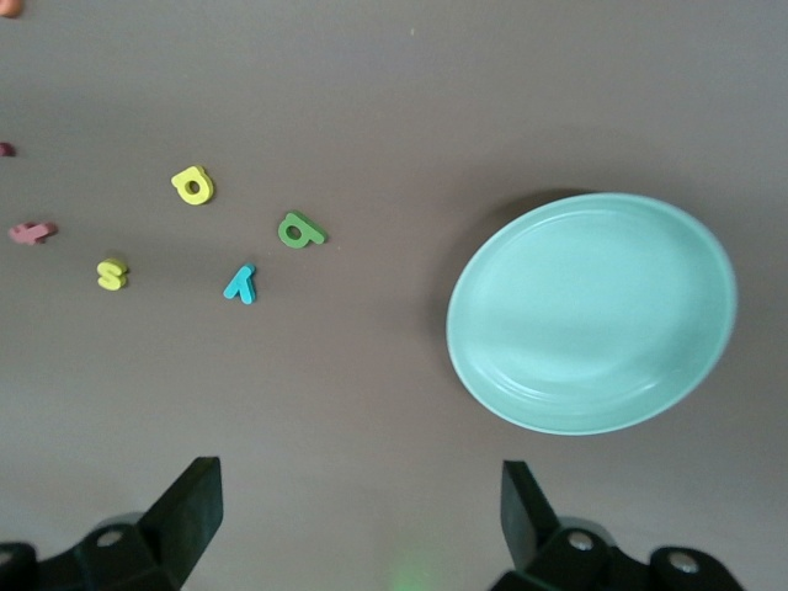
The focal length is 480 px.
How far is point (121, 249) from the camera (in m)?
0.380
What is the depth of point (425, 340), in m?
0.389
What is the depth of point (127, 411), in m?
0.454
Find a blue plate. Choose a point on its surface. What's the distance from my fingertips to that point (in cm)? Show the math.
Where the fingertips would meet: at (365, 470), depth ≈ 16.4 cm
Blue plate: at (592, 313), depth ≈ 36.0 cm
Ahead = object depth − fingertip depth = 36.0 − 16.4 = 19.6 cm
Right of the fingertips ≈ 15.9 cm
Down from the fingertips ≈ -4.8 cm
Distance = √(ahead² + right² + down²) = √(19.6² + 15.9² + (-4.8)²) = 25.7 cm
